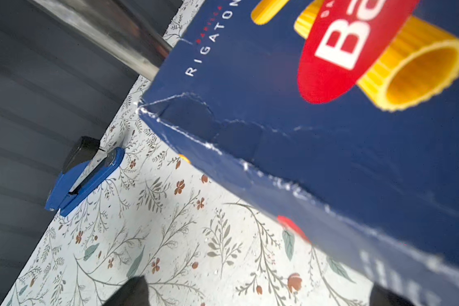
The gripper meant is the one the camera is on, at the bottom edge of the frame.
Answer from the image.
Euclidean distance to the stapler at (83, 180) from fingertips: 0.438m
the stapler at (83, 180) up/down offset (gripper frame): 0.168m down
